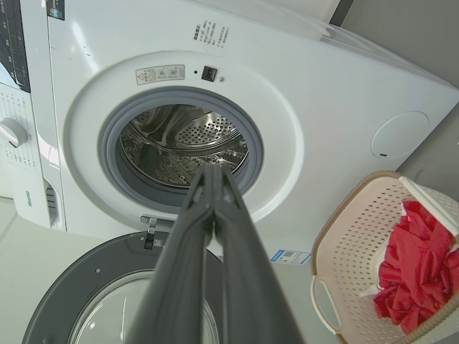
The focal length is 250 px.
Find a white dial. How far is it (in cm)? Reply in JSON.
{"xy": [12, 131], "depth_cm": 45.8}
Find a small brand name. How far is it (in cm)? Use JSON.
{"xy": [28, 198], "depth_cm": 59.8}
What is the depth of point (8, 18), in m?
0.347
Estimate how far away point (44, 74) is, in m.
0.399
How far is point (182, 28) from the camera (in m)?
0.356
